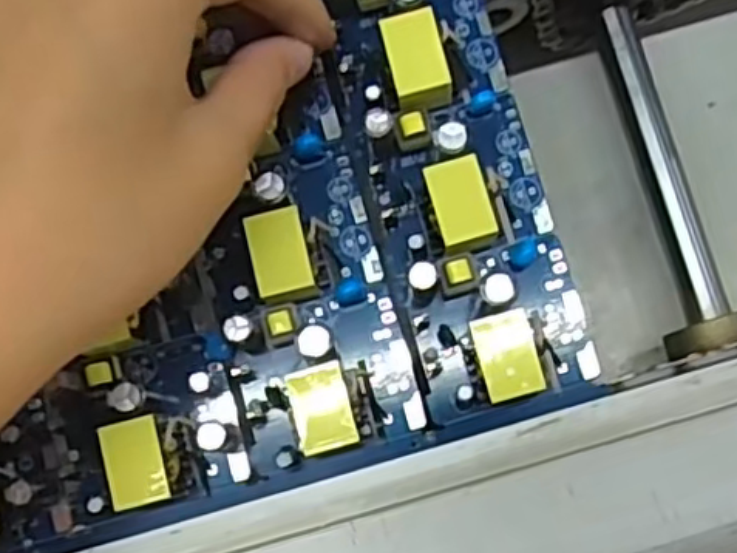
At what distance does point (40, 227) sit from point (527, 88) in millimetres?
248

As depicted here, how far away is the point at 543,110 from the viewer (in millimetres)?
370

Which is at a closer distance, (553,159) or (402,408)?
(402,408)

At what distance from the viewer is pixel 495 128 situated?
0.830ft

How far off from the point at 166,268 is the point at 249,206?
0.050 meters

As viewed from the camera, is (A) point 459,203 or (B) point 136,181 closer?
(B) point 136,181

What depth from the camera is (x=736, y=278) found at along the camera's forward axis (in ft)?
1.144

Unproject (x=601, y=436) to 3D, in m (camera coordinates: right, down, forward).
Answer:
(0.060, 0.041, 0.224)

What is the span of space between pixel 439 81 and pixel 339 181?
3.9 cm

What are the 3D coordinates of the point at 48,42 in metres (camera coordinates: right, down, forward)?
(-0.060, -0.043, 0.175)

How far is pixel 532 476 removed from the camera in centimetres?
22.2

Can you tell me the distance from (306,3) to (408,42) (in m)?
0.029

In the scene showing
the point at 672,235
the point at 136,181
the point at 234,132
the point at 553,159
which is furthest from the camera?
the point at 553,159

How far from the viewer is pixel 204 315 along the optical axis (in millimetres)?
244

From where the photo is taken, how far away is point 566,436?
8.91 inches

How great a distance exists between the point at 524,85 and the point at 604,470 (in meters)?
0.197

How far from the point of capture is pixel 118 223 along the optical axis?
0.178m

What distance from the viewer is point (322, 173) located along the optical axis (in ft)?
0.827

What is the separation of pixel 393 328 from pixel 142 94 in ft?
0.311

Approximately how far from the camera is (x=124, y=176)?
179 millimetres

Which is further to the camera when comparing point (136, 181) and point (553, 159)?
point (553, 159)

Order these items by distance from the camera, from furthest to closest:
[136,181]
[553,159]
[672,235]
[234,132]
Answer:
[553,159]
[672,235]
[234,132]
[136,181]

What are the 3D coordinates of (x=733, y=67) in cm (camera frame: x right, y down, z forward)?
(14.5, -8.2, 35.7)
